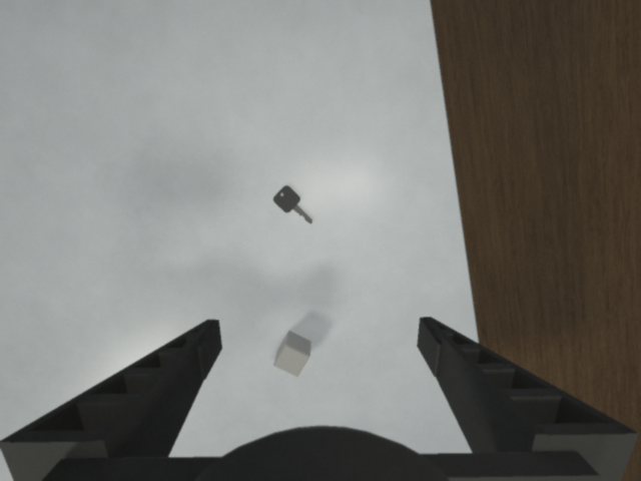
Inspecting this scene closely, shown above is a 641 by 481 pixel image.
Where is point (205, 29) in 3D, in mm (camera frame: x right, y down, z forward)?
(-127, -234, 291)

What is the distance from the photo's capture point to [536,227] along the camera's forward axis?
983 millimetres

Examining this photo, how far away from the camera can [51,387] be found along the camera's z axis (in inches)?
15.19

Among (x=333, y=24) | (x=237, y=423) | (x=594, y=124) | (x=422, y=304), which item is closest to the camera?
(x=333, y=24)

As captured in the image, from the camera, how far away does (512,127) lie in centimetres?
90.9

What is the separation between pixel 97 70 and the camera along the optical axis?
29.9 cm

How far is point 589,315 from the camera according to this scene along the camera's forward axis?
1.057 m

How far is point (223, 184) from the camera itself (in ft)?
1.068

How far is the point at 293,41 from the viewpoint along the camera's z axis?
0.293 meters

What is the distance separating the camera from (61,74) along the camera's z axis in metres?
0.300

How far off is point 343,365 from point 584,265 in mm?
1177

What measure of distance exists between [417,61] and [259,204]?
0.809 ft

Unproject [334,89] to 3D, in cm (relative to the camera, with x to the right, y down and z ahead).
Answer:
(1.6, -17.4, 30.3)

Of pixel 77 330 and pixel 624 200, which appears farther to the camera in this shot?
pixel 624 200

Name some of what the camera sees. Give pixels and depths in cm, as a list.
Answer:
- key [289, 202]: 32.7 cm
- block [292, 354]: 33.5 cm

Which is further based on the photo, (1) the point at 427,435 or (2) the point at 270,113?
(1) the point at 427,435

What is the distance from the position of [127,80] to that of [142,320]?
302mm

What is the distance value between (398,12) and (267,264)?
0.326 meters
